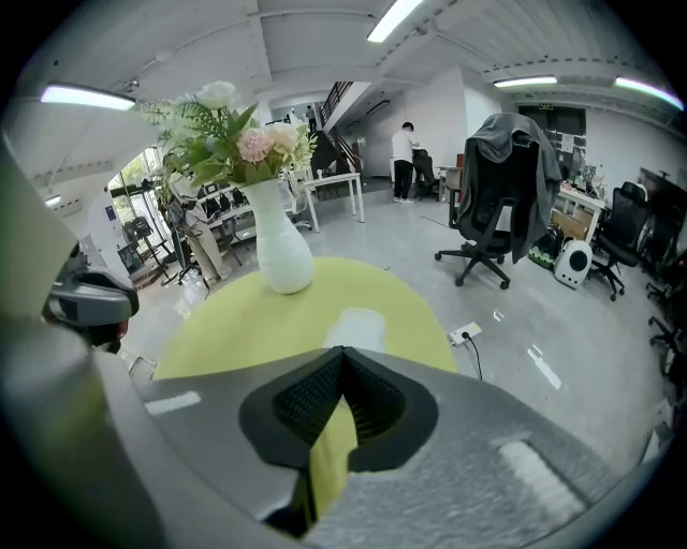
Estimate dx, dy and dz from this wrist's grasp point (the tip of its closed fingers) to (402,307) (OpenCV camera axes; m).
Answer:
(0.098, 0.005, 0.134)

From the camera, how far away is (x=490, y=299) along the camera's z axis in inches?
35.48

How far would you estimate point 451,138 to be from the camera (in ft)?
7.623

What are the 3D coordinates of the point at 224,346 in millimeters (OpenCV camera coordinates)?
(-192, 125, 215)

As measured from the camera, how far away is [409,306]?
23.9 centimetres

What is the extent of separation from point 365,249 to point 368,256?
0.170 m

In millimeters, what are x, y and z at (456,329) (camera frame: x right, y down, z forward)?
(666, 351, 809)

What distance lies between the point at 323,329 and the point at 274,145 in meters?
0.253

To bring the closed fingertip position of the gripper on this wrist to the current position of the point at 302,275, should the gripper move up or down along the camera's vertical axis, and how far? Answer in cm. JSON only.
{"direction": "up", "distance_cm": 4.4}

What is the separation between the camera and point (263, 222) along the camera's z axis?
0.238 metres

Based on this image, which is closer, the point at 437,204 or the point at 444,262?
the point at 444,262

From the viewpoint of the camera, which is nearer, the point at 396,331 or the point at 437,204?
the point at 396,331

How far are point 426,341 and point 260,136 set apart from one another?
318 mm

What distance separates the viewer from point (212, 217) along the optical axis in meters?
1.720

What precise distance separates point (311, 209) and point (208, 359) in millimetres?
2297

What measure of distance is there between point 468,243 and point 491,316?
0.816 metres

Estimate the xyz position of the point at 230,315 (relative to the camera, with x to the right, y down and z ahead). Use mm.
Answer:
(-220, 90, 275)

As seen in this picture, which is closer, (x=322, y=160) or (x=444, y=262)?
(x=444, y=262)

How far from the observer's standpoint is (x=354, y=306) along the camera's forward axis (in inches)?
10.12

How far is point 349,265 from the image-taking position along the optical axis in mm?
358

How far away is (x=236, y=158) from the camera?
0.522 feet

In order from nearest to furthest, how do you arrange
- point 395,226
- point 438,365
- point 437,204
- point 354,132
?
1. point 438,365
2. point 395,226
3. point 437,204
4. point 354,132

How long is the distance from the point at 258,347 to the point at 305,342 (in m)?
0.075

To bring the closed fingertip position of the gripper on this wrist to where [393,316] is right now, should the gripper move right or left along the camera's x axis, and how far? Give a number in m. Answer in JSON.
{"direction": "right", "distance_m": 0.081}

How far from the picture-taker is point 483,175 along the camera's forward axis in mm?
639

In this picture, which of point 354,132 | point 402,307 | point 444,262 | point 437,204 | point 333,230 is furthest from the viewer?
point 354,132

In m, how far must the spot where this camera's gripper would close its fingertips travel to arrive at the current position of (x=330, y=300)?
0.170
